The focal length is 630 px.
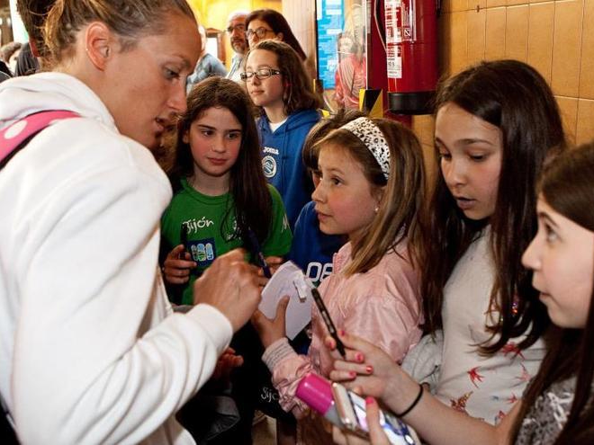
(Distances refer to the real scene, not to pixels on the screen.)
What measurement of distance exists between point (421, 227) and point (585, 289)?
97 cm

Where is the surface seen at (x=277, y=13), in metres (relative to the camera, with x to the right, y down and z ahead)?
(-0.15, -1.61, 4.89)

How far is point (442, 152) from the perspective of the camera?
177 centimetres

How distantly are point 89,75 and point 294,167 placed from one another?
2.40 metres

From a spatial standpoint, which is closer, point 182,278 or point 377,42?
point 182,278

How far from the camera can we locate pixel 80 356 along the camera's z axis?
0.92 metres

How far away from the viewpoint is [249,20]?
499 cm

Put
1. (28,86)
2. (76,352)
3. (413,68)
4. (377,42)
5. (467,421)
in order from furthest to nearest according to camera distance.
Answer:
(377,42), (413,68), (467,421), (28,86), (76,352)

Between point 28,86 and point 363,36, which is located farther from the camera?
point 363,36

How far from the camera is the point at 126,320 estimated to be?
96cm

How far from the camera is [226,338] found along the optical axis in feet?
3.83

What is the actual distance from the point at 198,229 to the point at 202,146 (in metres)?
0.37

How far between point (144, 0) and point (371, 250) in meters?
1.04

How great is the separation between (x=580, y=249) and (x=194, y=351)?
67 cm

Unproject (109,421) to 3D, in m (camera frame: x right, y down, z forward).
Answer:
(-0.28, 0.30, 0.94)

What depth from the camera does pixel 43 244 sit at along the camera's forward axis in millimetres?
928

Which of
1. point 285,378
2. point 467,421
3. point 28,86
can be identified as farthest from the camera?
point 285,378

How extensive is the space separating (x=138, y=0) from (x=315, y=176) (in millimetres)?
1462

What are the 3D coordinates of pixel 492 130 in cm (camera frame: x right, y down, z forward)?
(50, -24, 163)

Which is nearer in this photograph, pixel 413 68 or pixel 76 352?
pixel 76 352

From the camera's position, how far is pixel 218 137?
2.79 meters

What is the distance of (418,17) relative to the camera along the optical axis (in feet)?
11.3

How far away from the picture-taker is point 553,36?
2469mm
